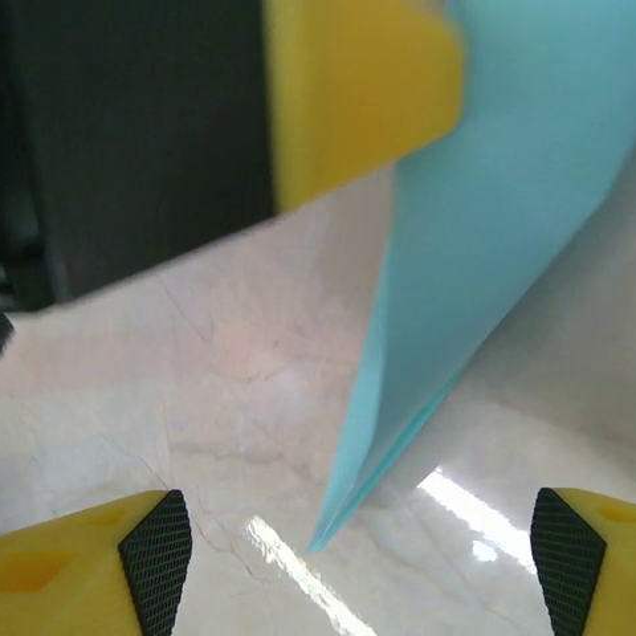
the turquoise paper at column 567, row 76 distance along gripper axis: 30 millimetres
the turquoise paper at column 567, row 76 offset left or right: right: 35 millimetres
tool-frame up/down offset to the turquoise paper at column 567, row 76: up: 71 millimetres
